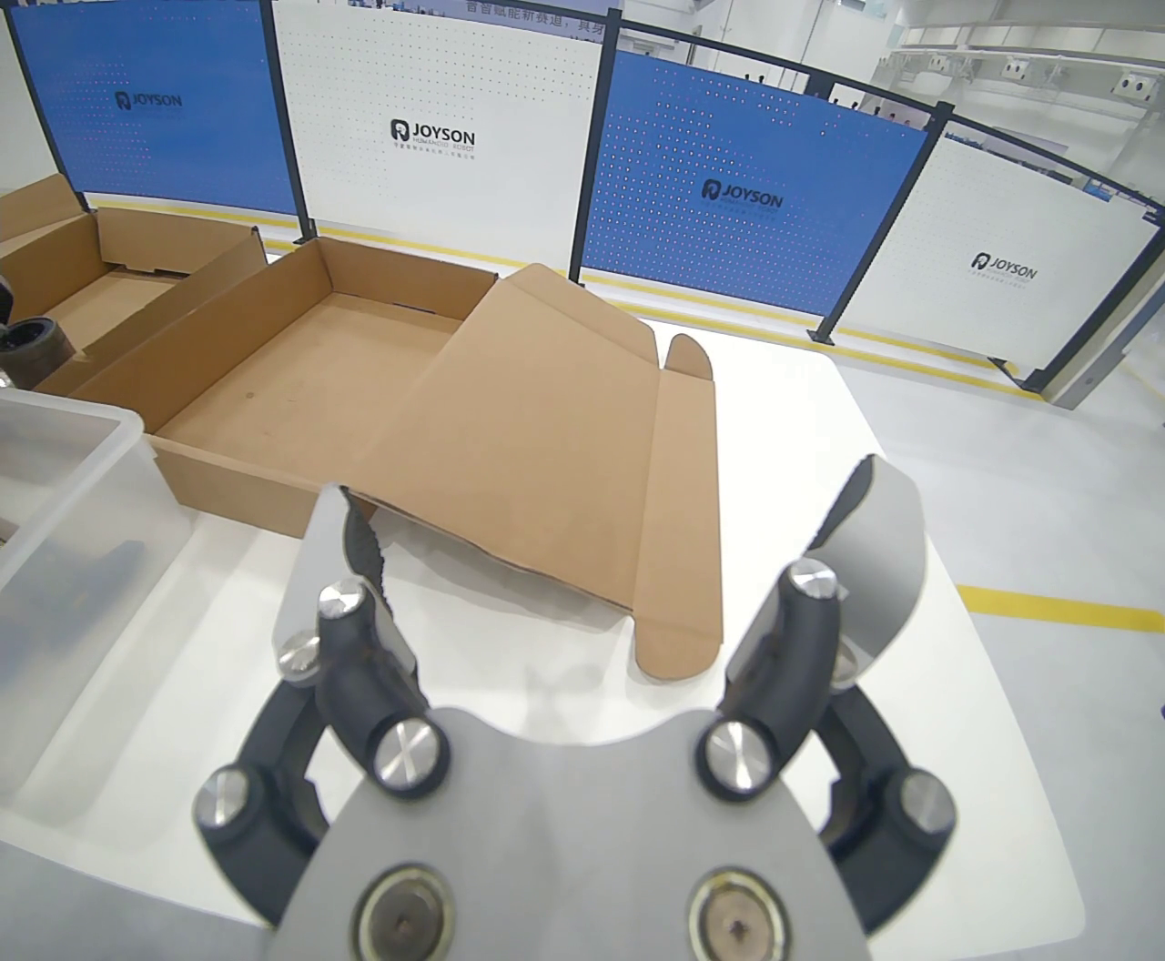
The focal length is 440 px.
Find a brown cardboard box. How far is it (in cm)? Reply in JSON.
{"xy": [515, 411], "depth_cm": 35.1}
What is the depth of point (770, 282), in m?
2.34
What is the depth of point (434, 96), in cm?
188.2
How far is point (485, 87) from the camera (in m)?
1.85
